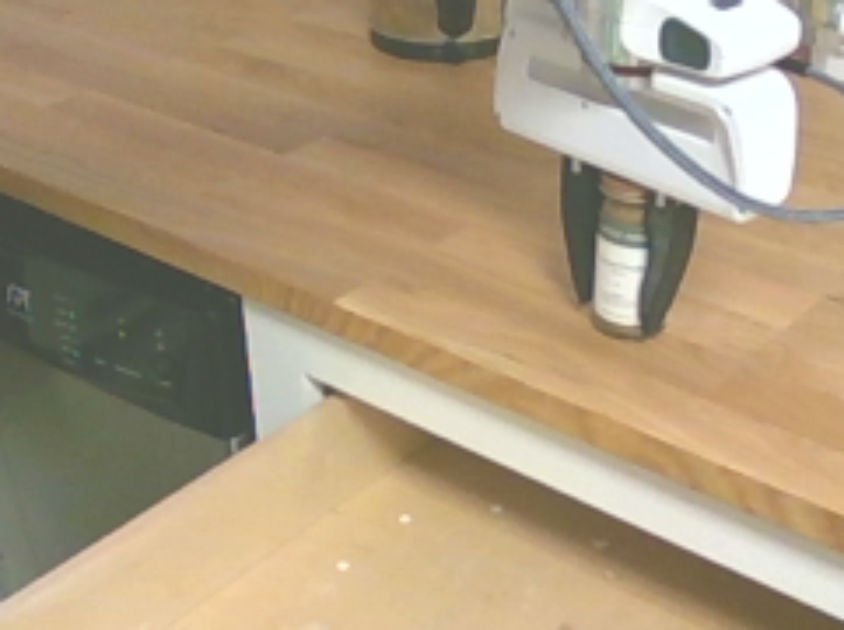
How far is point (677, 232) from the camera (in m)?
0.78
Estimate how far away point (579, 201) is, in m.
0.82
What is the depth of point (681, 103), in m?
0.73
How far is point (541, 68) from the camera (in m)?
0.80
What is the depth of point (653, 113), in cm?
74.4
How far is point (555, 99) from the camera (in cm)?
79.5
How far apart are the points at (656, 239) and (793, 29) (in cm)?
14.2
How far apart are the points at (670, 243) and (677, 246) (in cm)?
0.9
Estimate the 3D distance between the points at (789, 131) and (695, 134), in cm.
4.9
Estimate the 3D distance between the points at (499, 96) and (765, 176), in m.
0.19
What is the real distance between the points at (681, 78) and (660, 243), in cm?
11.0
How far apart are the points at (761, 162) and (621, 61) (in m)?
0.10
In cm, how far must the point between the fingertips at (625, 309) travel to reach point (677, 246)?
6.8
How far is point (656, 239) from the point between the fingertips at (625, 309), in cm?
6.9
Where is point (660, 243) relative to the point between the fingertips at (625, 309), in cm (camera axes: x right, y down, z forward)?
1.2, -3.6, -5.8
